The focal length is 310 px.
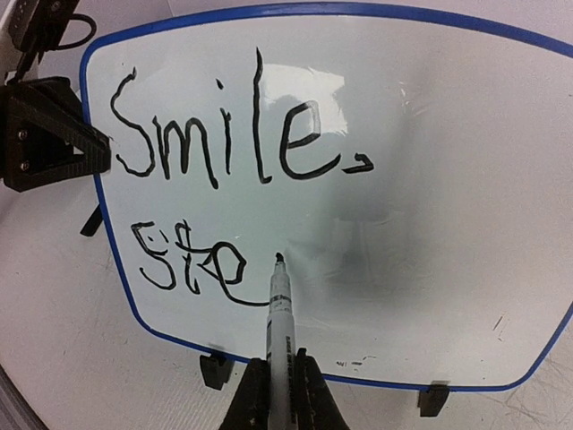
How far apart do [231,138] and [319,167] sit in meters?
0.042

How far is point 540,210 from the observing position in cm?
10.9

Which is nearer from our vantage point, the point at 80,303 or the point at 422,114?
the point at 422,114

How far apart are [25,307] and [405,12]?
43.0cm

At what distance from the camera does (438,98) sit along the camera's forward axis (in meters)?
0.105

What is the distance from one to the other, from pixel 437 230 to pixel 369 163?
0.045 metres

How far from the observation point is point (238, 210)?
15.1cm

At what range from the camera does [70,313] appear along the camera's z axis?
258 mm

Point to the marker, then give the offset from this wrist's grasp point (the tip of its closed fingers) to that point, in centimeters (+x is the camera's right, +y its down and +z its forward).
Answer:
(278, 309), offset (-0.3, -1.6, 1.7)

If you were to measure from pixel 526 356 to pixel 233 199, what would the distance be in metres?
0.209

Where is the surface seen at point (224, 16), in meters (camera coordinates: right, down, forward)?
(-0.024, -0.085, 0.111)

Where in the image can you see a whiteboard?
(430,179)

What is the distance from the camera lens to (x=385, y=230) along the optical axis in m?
0.135

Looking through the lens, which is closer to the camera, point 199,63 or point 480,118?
point 480,118

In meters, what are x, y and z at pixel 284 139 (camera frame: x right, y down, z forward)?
(0.002, -0.033, 0.129)

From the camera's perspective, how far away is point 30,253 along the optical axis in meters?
0.305

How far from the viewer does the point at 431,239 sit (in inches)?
5.14

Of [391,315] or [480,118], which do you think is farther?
[391,315]

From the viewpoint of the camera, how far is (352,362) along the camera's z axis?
176 mm
